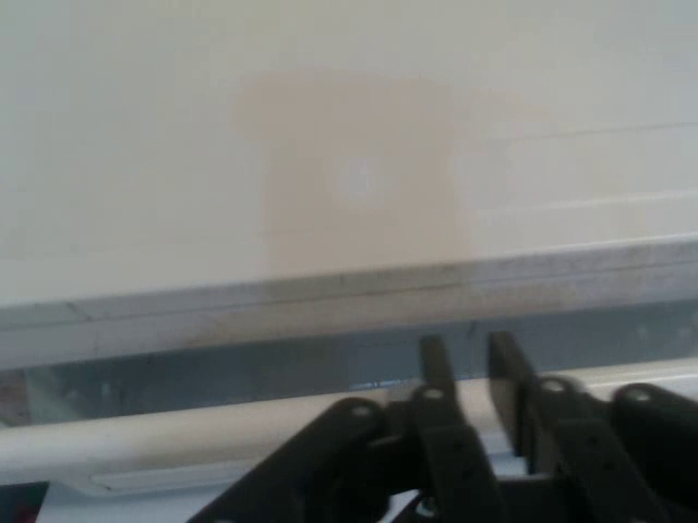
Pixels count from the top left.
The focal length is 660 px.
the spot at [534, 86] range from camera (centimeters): 27.9
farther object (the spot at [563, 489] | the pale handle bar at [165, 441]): pale handle bar at [165, 441]
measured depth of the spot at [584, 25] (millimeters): 297
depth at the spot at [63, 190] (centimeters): 25.3
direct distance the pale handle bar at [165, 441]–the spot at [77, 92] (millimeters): 152
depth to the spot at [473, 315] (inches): 10.5
